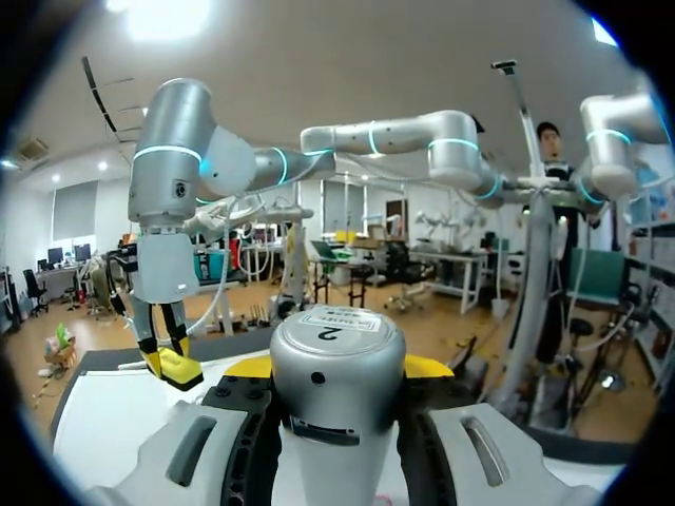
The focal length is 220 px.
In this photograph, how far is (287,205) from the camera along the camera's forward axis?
1.867 meters

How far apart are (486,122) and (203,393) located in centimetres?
360.5

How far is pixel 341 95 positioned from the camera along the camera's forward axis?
209.0cm

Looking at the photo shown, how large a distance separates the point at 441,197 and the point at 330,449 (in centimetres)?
469.4

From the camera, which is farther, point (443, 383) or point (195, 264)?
point (195, 264)

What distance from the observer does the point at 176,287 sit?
199mm

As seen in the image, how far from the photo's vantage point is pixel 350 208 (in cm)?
499.0

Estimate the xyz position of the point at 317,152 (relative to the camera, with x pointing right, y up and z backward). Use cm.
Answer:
(-7.0, 30.7, -57.4)

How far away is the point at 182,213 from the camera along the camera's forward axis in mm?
204

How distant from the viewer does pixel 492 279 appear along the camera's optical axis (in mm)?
3240

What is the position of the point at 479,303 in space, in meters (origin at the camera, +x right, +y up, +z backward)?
(2.054, -0.631, -2.884)

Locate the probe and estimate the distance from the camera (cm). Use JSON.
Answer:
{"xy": [168, 354], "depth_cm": 24.4}

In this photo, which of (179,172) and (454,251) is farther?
(454,251)

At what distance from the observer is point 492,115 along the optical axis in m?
1.938

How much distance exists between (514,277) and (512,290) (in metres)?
0.236

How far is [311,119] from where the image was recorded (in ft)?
8.809

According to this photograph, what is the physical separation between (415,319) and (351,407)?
8.662ft
